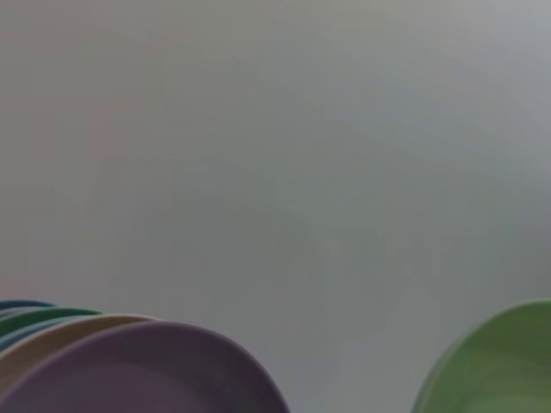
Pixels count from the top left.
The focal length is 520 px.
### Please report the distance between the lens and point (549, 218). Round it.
Approximately 69cm.

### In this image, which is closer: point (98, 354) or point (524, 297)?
Point (98, 354).

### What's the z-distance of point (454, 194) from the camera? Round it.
Approximately 63cm.

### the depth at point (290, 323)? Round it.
Approximately 53cm.

